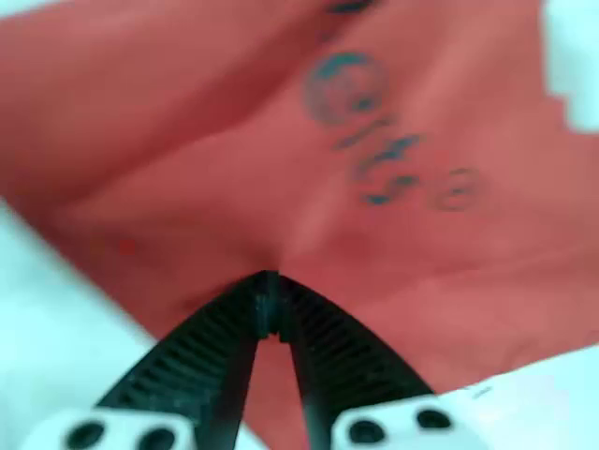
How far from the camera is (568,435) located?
0.192 metres

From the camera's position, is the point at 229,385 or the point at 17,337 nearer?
the point at 229,385

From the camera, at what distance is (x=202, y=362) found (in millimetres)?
92

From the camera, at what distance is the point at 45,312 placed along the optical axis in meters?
0.127

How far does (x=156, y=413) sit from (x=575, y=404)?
0.181 metres

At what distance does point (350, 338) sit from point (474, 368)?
0.274 ft

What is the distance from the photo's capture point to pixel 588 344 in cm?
15.9

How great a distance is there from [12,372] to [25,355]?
1.0cm

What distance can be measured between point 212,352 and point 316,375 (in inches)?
0.94

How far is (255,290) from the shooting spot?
4.76 inches

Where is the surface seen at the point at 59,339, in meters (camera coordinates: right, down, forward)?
(-0.076, 0.036, 0.134)

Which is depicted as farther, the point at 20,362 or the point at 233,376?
the point at 20,362

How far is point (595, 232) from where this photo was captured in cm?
13.6

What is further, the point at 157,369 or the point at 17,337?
the point at 17,337

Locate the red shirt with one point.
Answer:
(188,123)

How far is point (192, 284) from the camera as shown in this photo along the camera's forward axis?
0.133 metres

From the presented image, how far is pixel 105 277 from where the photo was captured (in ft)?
0.406

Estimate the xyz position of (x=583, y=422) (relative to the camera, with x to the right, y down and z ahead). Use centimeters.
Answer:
(12.7, 8.8, 18.8)
